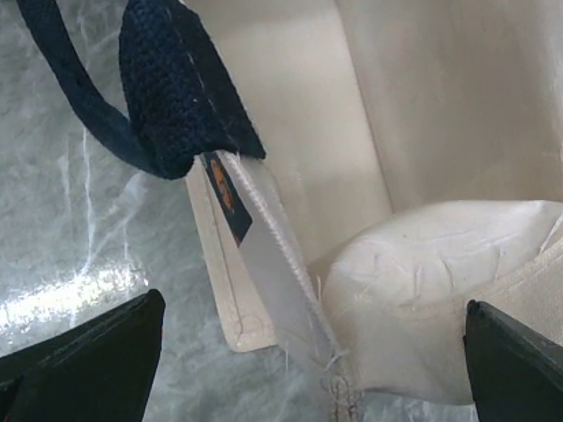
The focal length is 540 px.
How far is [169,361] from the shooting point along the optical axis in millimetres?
326

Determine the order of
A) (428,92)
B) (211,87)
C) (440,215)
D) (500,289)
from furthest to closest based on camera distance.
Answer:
(428,92), (440,215), (500,289), (211,87)

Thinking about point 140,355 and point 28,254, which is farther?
point 28,254

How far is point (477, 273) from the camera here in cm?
15.5

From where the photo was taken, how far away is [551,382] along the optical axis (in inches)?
3.24

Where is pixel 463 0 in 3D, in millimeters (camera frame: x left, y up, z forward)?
(-82, 94, 239)

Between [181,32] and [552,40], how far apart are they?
134mm

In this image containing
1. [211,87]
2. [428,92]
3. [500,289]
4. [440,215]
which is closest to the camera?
[211,87]

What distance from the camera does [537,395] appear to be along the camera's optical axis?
0.088 metres

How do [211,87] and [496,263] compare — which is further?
[496,263]

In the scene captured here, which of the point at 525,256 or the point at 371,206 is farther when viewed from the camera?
the point at 371,206

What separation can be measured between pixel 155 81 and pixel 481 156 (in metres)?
0.172

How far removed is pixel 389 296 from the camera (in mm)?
155

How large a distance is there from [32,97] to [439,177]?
0.252m

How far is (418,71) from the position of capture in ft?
0.977

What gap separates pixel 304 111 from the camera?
375mm

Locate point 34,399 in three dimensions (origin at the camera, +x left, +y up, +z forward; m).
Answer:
(0.041, -0.031, 0.091)

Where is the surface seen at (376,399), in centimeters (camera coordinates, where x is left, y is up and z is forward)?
(-6.2, -12.4, 34.1)

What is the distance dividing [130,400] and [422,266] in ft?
0.292

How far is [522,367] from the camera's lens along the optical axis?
3.75 inches

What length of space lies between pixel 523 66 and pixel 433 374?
12.5 cm

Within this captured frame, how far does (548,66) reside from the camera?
0.605ft

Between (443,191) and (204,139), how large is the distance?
20.3 centimetres
